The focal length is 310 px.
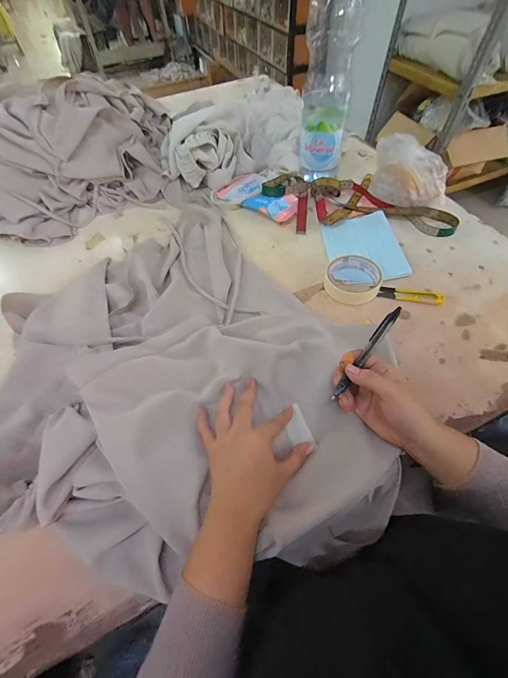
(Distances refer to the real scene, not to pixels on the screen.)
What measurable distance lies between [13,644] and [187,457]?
8.47 inches

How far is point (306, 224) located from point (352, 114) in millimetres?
1795

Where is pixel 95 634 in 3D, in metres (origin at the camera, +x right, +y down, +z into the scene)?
(-0.147, 0.273, 0.289)

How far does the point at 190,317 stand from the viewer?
0.46 m

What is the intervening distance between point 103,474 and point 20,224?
1.738 feet

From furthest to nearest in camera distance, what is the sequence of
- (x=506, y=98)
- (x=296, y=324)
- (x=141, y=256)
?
(x=506, y=98), (x=141, y=256), (x=296, y=324)

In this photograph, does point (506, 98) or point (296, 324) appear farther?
point (506, 98)

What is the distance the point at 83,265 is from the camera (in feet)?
1.83

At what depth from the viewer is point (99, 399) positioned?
34.7 centimetres

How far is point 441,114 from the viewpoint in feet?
4.37

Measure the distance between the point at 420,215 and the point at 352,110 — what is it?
1788 millimetres

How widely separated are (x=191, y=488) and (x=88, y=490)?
10.7cm

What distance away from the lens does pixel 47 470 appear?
31.8cm

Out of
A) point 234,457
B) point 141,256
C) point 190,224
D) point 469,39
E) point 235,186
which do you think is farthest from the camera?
point 469,39

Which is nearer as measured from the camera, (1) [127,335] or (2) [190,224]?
(1) [127,335]

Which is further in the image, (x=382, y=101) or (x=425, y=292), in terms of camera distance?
(x=382, y=101)

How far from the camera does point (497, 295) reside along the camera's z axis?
1.553ft

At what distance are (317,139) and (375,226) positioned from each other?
196mm

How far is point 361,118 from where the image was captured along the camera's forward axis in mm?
1870

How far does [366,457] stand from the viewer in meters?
0.34

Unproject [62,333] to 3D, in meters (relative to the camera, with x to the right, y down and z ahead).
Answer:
(-0.263, -0.008, 0.430)

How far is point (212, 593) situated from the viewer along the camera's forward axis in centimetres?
25.9

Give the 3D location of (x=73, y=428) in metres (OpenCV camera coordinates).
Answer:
(-0.195, 0.097, 0.337)
